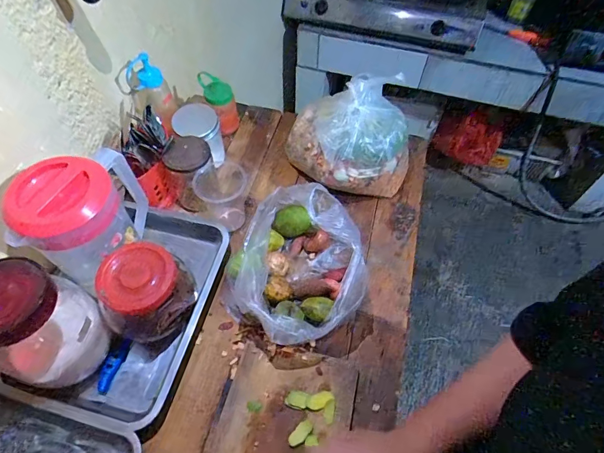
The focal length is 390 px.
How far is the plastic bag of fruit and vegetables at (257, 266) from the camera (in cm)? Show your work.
Endpoints: (296, 184), (296, 345)
Actual size: about 25.8 cm
Size in the image = 345 - 184 = 161 px
Depth = focal length * actual size / size in the image = 390 * 25.8 / 161 = 62.5 cm
